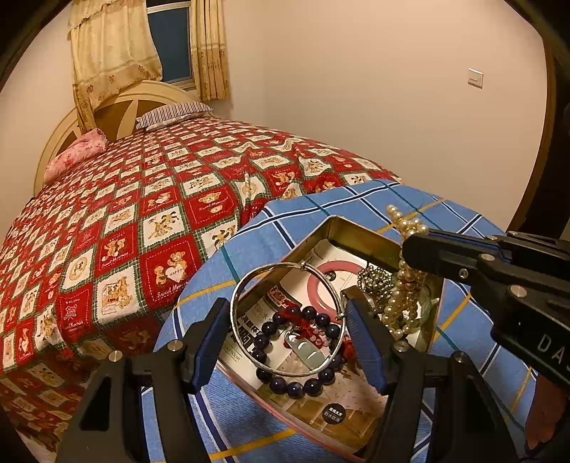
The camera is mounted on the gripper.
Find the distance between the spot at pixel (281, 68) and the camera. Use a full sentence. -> The estimated depth of the spot at pixel (281, 68) from the camera is 154.8 cm.
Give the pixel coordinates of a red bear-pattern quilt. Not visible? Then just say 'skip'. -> (160, 199)
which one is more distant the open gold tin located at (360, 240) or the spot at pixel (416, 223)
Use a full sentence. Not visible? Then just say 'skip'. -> Of the open gold tin located at (360, 240) and the spot at pixel (416, 223), the one with the larger depth is the open gold tin located at (360, 240).
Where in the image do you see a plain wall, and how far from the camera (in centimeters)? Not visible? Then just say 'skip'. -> (374, 89), 105.5 cm
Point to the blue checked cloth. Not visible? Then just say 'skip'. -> (356, 201)
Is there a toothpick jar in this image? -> No
